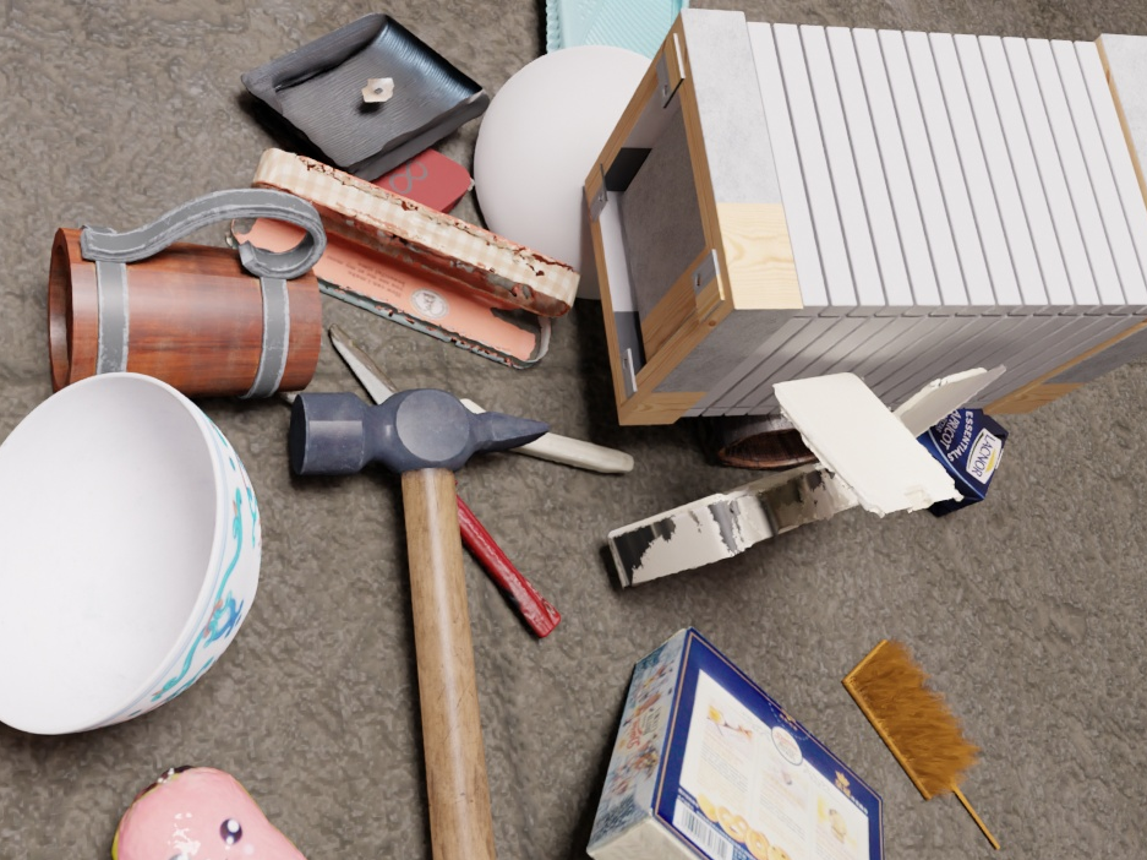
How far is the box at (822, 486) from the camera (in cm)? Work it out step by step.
Opposite edges: (620, 584), (1004, 367)
Real size ≈ 22.3 cm
Size in pixels = √((1004 - 620)² + (584 - 367)²) = 441 px
Focal length ≈ 1120 px
Depth = focal length · real size / size in pixels = 1120 · 22.3 / 441 = 56.6 cm
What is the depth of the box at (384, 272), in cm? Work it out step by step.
Opposite edges: (253, 180), (567, 310)
Real size ≈ 18.1 cm
Size in pixels = √((567 - 253)² + (310 - 180)²) = 340 px
Depth = focal length · real size / size in pixels = 1120 · 18.1 / 340 = 59.6 cm
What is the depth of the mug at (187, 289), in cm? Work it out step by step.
Opposite edges: (47, 304), (319, 303)
Real size ≈ 12.4 cm
Size in pixels = √((319 - 47)² + (304 - 303)²) = 272 px
Depth = focal length · real size / size in pixels = 1120 · 12.4 / 272 = 51.1 cm
